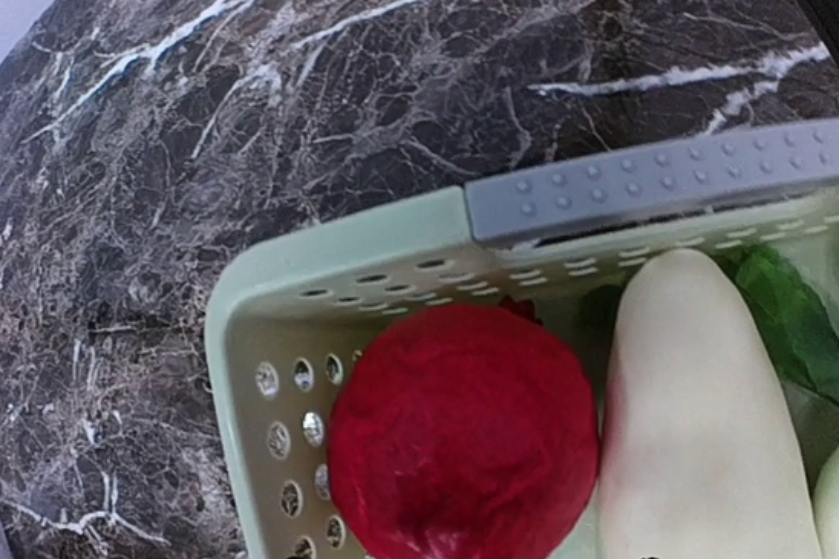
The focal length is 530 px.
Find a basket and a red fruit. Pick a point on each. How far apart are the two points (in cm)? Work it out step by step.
Basket: pixel (305, 299), depth ~ 11.7 cm
Red fruit: pixel (464, 444), depth ~ 10.8 cm
Offset in the image plane ~ 4.8 cm
Depth offset = 11.7 - 10.8 = 0.9 cm
Distance = sqrt(offset in the image plane**2 + depth offset**2) = sqrt(4.8**2 + 0.9**2) = 4.9 cm
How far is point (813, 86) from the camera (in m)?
0.151
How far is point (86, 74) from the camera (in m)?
0.237
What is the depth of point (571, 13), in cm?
17.2
